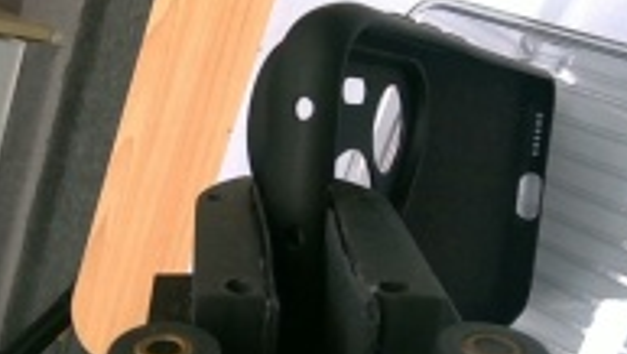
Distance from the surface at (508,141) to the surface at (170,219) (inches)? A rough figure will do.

8 inches

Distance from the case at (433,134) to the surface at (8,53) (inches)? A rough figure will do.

52 inches

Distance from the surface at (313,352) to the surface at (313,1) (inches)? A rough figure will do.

9 inches

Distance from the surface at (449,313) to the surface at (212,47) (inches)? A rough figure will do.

11 inches

